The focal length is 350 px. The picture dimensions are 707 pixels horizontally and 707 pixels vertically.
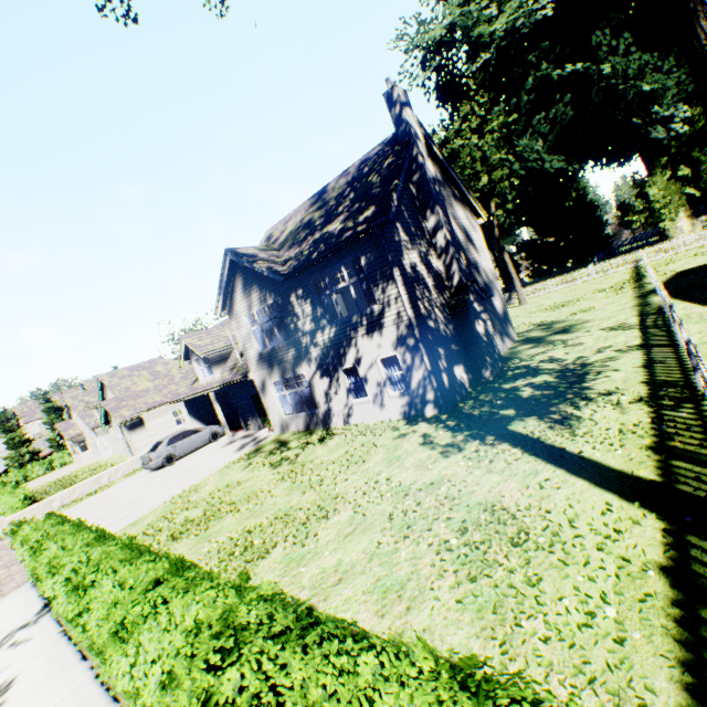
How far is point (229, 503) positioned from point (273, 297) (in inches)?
341

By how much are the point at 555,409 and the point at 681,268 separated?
21.3 metres

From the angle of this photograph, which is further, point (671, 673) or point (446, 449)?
point (446, 449)

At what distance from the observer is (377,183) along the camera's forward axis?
44.2ft

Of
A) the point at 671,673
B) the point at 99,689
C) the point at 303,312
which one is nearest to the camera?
the point at 671,673

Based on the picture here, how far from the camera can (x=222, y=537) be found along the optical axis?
9344 mm

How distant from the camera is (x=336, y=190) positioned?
16781 mm

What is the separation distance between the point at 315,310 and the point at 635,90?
1267 inches

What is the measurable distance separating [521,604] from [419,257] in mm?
11161

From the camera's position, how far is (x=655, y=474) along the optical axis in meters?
5.80

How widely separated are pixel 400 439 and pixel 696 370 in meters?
7.51

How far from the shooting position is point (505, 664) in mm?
3797

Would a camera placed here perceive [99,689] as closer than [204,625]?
No

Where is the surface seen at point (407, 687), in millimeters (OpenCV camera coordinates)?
(352, 2193, 2320)

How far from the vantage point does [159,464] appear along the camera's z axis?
20.4m

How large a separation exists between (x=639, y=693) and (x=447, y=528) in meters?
3.29

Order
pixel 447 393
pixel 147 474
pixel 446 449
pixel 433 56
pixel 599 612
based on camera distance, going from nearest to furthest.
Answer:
pixel 599 612 < pixel 446 449 < pixel 447 393 < pixel 147 474 < pixel 433 56

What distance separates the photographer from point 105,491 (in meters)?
20.7

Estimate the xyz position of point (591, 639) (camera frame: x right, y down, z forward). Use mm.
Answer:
(2552, 3061, 3789)

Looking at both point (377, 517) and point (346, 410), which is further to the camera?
point (346, 410)

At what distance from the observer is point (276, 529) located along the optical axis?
8672 mm

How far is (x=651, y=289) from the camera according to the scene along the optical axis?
1969 cm

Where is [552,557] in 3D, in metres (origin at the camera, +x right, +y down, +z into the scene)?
(2.80, 2.87, 4.97)
